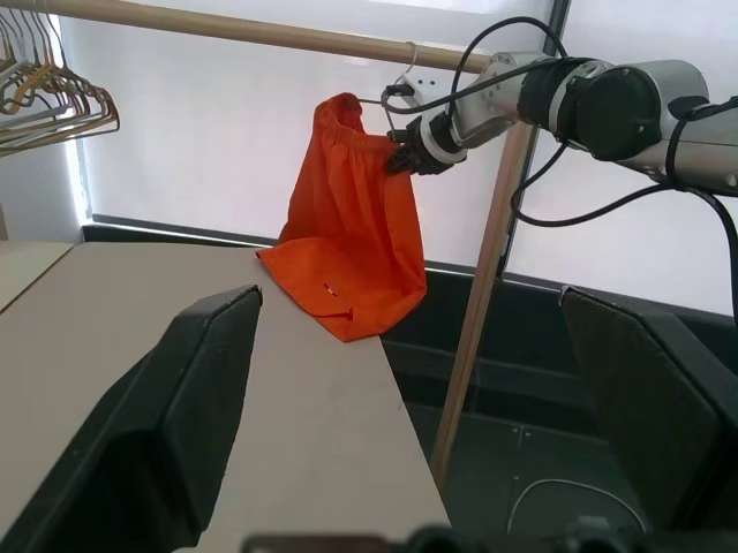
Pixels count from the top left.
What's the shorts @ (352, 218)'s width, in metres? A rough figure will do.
My estimate is 0.22 m.
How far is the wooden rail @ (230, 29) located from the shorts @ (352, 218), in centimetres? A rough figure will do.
Straight line: 30 cm.
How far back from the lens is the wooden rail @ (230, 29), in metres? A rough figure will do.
About 0.60 m.
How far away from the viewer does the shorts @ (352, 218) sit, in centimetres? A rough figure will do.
The camera is 62 cm from the shorts @ (352, 218).
